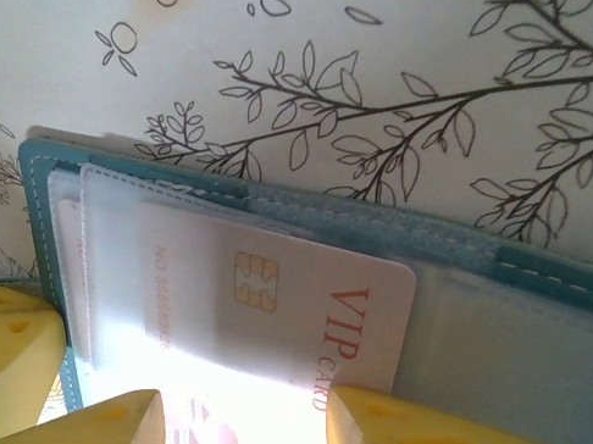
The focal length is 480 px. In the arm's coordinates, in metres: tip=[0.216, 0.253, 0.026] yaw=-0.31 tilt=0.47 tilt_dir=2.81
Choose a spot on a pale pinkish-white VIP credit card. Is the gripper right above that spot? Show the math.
Pale pinkish-white VIP credit card: pixel (311, 301)
Where the gripper would land: (265, 380)
Error right in the image ≈ 0.009 m
Error up in the image ≈ 0.022 m
Image right, in the arm's axes = (cos(yaw), sin(yaw)) = (cos(-0.31), sin(-0.31)) = (0.952, -0.305)
Image up, in the arm's axes = (-sin(yaw), cos(yaw)) = (0.305, 0.952)
Move = error right × image right + error up × image up = 0.009 × (0.952, -0.305) + 0.022 × (0.305, 0.952) = (0.015, 0.018) m
New position = tip + move = (0.216, 0.253) + (0.015, 0.018) = (0.231, 0.271) m
Distance to move = √(0.015² + 0.018²) = 0.023 m
Lined up (within 0.02 m)? 0.023 ≥ 0.02, so no
